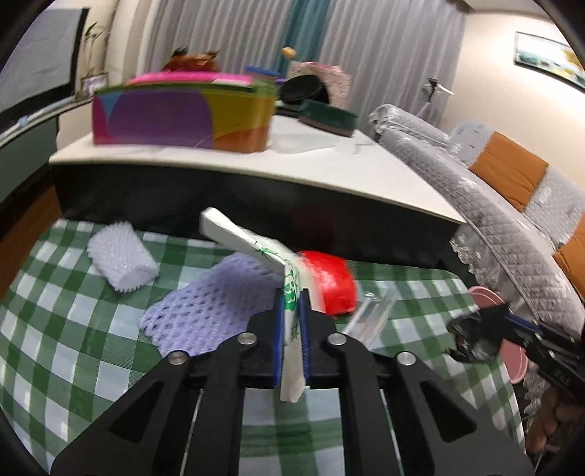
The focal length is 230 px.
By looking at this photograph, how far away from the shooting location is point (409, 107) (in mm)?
1762

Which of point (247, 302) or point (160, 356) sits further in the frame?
point (247, 302)

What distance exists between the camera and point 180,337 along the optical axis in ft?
0.471

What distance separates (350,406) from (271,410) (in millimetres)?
125

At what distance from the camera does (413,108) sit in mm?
1753

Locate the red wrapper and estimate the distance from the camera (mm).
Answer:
[329,282], 214 mm

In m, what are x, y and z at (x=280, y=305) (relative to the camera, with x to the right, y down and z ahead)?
(-0.006, 0.032, 0.103)

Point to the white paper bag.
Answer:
(293, 330)

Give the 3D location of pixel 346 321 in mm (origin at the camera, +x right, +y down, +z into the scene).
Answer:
(56, 85, 217)

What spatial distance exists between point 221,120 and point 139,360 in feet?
0.767

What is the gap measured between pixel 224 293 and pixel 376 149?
0.443m

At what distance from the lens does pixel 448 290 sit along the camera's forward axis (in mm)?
290

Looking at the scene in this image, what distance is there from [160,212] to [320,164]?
193 millimetres

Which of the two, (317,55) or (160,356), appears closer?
(160,356)

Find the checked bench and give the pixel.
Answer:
(73, 366)

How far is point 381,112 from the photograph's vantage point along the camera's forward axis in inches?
56.02

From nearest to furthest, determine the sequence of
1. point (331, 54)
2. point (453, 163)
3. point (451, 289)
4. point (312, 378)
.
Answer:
point (312, 378)
point (451, 289)
point (453, 163)
point (331, 54)

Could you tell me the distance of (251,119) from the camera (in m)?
0.204

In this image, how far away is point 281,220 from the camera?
0.778ft

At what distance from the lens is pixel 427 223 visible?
255 millimetres
